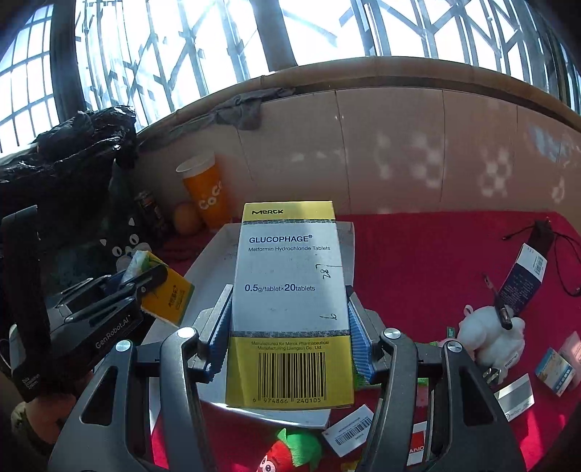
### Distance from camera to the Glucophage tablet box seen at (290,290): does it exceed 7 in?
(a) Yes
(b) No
b

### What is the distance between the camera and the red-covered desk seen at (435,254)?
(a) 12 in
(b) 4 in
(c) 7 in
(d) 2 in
a

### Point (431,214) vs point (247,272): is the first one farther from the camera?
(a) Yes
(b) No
a

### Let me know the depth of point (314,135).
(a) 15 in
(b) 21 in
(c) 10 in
a

